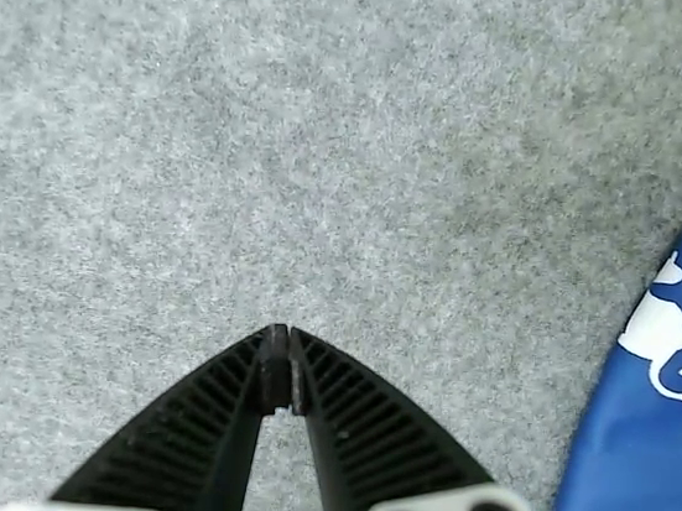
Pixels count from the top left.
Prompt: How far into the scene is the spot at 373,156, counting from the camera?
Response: Depth: 7.5 in.

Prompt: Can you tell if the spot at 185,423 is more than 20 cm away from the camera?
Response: nope

